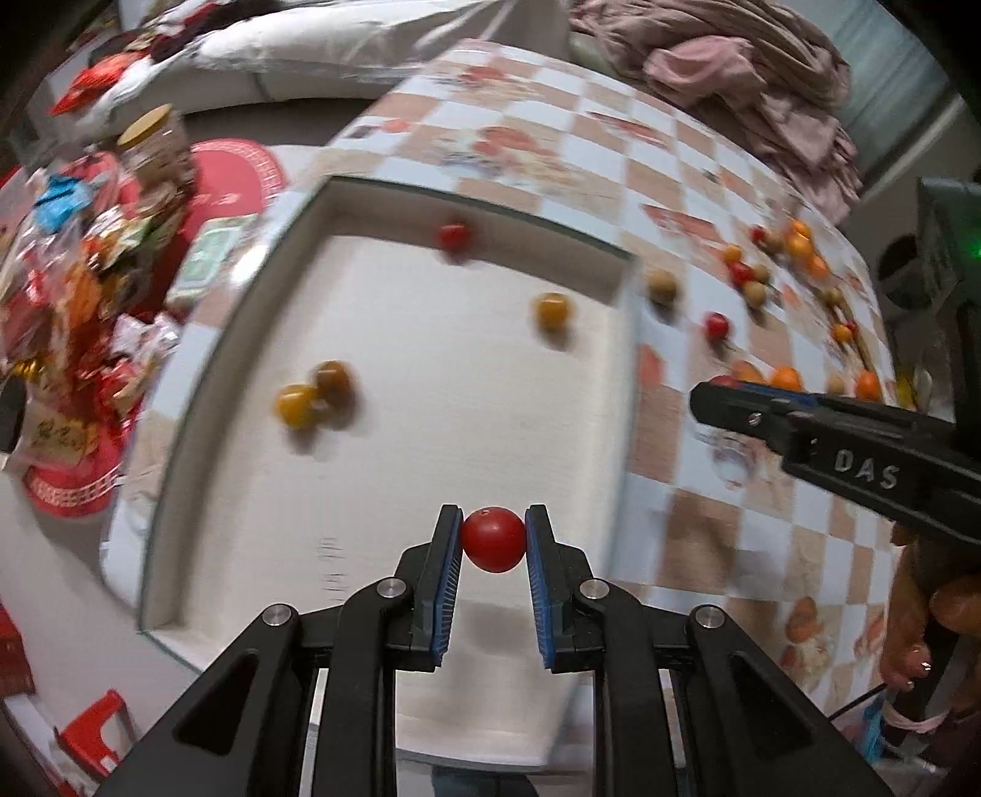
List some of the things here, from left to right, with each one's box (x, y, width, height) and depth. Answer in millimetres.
1. white rectangular tray: [140, 178, 498, 590]; 210 mm
2. snack package: [164, 215, 92, 103]; 346 mm

